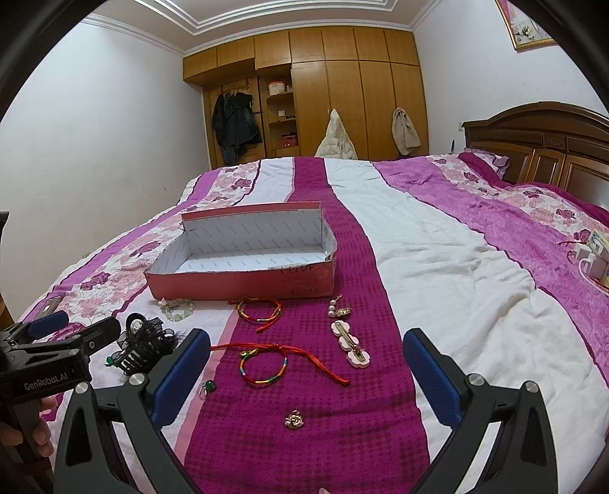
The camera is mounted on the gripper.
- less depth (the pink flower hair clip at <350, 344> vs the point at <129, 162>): The pink flower hair clip at <350, 344>
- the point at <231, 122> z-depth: 103.3 in
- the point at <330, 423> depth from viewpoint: 5.6 in
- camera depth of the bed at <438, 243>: 15.1 in
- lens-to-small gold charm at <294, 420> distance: 5.8 in
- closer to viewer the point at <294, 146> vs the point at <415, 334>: The point at <415, 334>
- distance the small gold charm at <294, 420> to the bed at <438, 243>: 15.0 in
